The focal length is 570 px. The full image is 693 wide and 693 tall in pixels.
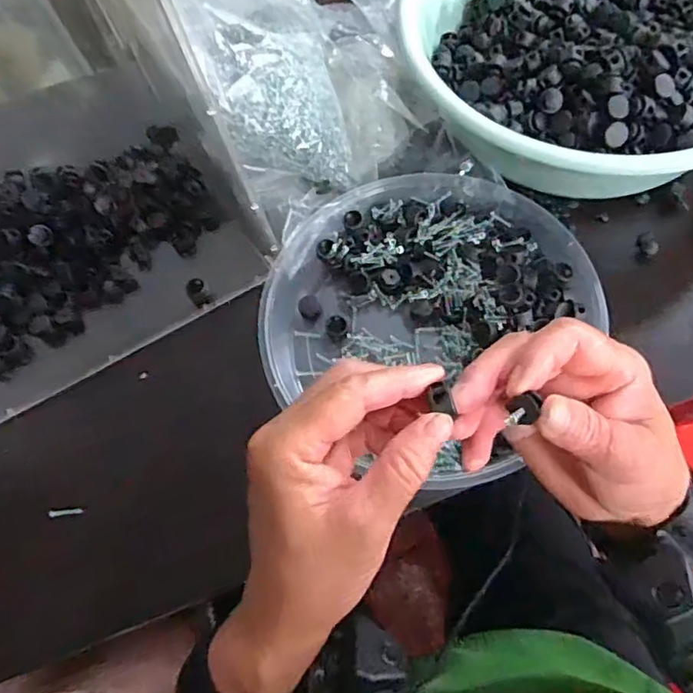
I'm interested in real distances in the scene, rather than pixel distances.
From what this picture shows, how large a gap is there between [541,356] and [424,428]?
59 mm

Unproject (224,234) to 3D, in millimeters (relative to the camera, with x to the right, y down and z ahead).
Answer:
(-104, -98, 497)

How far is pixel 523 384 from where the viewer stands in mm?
240

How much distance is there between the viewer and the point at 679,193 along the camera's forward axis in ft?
1.43

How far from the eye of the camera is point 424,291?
42.1 cm

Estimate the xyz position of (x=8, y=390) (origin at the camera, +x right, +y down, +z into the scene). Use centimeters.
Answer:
(-25.1, 3.1, 44.7)

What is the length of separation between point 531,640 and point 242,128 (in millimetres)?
470

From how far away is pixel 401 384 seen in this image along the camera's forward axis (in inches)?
9.61

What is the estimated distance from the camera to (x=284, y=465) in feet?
0.74

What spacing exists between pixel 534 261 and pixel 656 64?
0.16m

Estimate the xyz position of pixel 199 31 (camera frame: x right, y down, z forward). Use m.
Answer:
(-0.092, -0.201, 0.363)

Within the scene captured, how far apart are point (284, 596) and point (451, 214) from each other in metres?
0.31

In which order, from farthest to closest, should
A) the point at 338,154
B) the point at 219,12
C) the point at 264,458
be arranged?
the point at 338,154, the point at 219,12, the point at 264,458

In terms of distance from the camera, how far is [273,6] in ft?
1.38

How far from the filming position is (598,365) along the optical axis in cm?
25.3

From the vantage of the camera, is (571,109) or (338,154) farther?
(338,154)

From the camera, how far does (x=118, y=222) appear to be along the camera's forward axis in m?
0.49

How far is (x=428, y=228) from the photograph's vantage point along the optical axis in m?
0.44

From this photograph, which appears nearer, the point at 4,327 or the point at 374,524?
the point at 374,524

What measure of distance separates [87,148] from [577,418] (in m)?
0.42

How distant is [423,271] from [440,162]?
0.10m

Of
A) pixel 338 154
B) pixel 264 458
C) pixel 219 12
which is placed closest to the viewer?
pixel 264 458

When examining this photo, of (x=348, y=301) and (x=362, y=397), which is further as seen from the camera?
(x=348, y=301)
